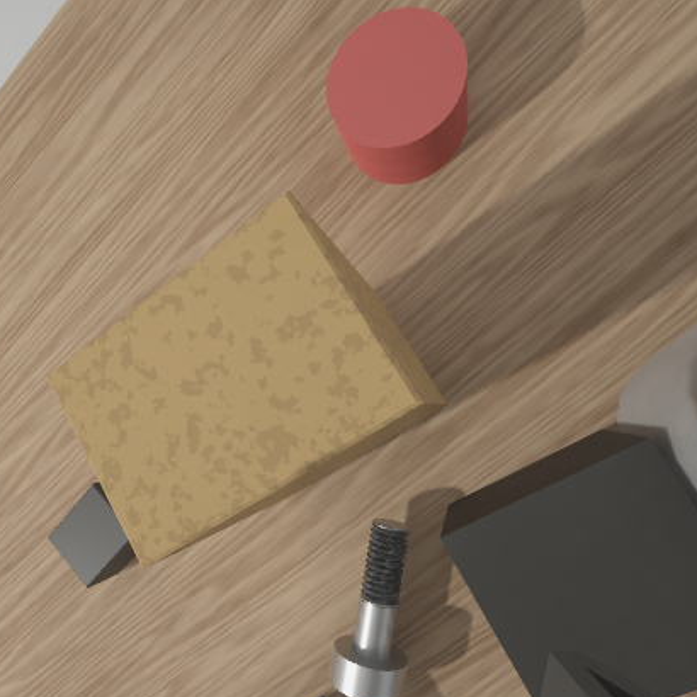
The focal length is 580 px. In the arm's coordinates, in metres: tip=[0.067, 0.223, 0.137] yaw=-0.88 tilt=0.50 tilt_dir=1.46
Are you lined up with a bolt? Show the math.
Bolt: at (369, 650)
Where the gripper would land: (377, 528)
Gap right in the picture ≈ 0.000 m
Gap up in the picture ≈ -0.033 m
Picture right, in the arm's axes = (cos(yaw), sin(yaw)) = (cos(-0.88), sin(-0.88)) = (0.637, -0.771)
Picture up, in the arm's axes = (-sin(yaw), cos(yaw)) = (0.771, 0.637)
Move = gap right × picture right + gap up × picture up = 0.000 × (0.637, -0.771) + (-0.033) × (0.771, 0.637) = (-0.025, -0.021) m
Goal = tip + move = (0.067, 0.223) + (-0.025, -0.021) = (0.042, 0.202) m
Distance to move = √((-0.025)² + (-0.021)²) = 0.033 m
Lined up (within 0.02 m)? 0.033 ≥ 0.02, so no
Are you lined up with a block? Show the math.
Block: at (92, 539)
Where the gripper would land: (377, 528)
Gap right in the picture ≈ -0.096 m
Gap up in the picture ≈ -0.005 m
Picture right, in the arm's axes = (cos(yaw), sin(yaw)) = (cos(-0.88), sin(-0.88)) = (0.637, -0.771)
Picture up, in the arm's axes = (-sin(yaw), cos(yaw)) = (0.771, 0.637)
Move = gap right × picture right + gap up × picture up = -0.096 × (0.637, -0.771) + (-0.005) × (0.771, 0.637) = (-0.065, 0.071) m
Goal = tip + move = (0.067, 0.223) + (-0.065, 0.071) = (0.002, 0.294) m
Distance to move = √((-0.065)² + 0.071²) = 0.096 m
Lined up (within 0.02 m)? 0.096 ≥ 0.02, so no
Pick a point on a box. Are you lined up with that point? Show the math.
Box: at (240, 385)
Where the gripper would land: (377, 528)
Gap right in the picture ≈ -0.009 m
Gap up in the picture ≈ 0.044 m
Picture right, in the arm's axes = (cos(yaw), sin(yaw)) = (cos(-0.88), sin(-0.88)) = (0.637, -0.771)
Picture up, in the arm's axes = (-sin(yaw), cos(yaw)) = (0.771, 0.637)
Move = gap right × picture right + gap up × picture up = -0.009 × (0.637, -0.771) + 0.044 × (0.771, 0.637) = (0.028, 0.035) m
Goal = tip + move = (0.067, 0.223) + (0.028, 0.035) = (0.095, 0.258) m
Distance to move = √(0.028² + 0.035²) = 0.045 m
Lined up (within 0.02 m)? 0.045 ≥ 0.02, so no
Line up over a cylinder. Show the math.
Cylinder: at (400, 94)
Where the gripper would land: (377, 528)
Gap right in the picture ≈ 0.012 m
Gap up in the picture ≈ 0.126 m
Picture right, in the arm's axes = (cos(yaw), sin(yaw)) = (cos(-0.88), sin(-0.88)) = (0.637, -0.771)
Picture up, in the arm's axes = (-sin(yaw), cos(yaw)) = (0.771, 0.637)
Move = gap right × picture right + gap up × picture up = 0.012 × (0.637, -0.771) + 0.126 × (0.771, 0.637) = (0.105, 0.071) m
Goal = tip + move = (0.067, 0.223) + (0.105, 0.071) = (0.172, 0.294) m
Distance to move = √(0.105² + 0.071²) = 0.127 m
Already lined up (within 0.02 m)? 0.127 ≥ 0.02, so no
